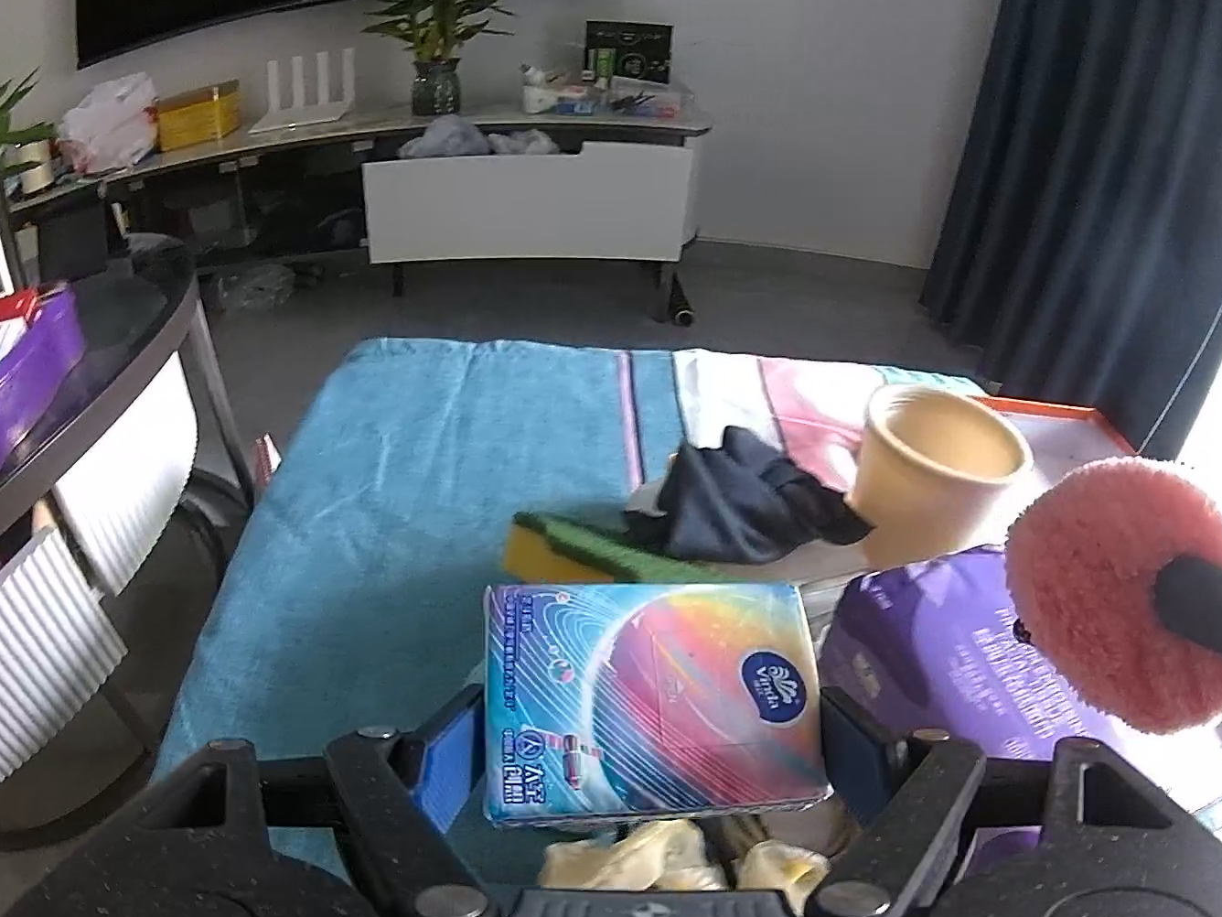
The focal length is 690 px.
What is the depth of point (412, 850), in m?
0.066
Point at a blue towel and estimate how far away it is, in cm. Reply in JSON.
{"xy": [345, 619], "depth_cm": 32.1}
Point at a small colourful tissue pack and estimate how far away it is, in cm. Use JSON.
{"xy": [629, 701], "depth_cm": 13.0}
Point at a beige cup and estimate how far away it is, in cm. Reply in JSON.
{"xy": [904, 486], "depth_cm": 29.6}
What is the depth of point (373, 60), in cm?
113.0
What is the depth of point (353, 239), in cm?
117.4
